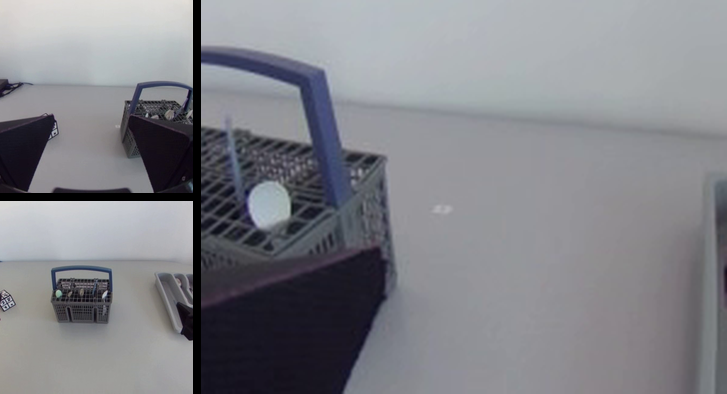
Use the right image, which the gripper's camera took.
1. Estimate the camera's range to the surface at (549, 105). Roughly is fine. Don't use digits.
Seventy-nine centimetres
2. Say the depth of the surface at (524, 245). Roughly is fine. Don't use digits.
Fifty-two centimetres
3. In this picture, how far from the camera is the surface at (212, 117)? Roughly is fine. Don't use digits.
Eighty-six centimetres
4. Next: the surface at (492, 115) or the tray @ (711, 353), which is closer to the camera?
The tray @ (711, 353)
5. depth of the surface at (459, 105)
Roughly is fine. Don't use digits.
Eighty-four centimetres
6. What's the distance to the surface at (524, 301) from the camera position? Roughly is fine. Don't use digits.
Forty-five centimetres
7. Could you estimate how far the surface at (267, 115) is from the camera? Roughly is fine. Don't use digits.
Eighty-six centimetres
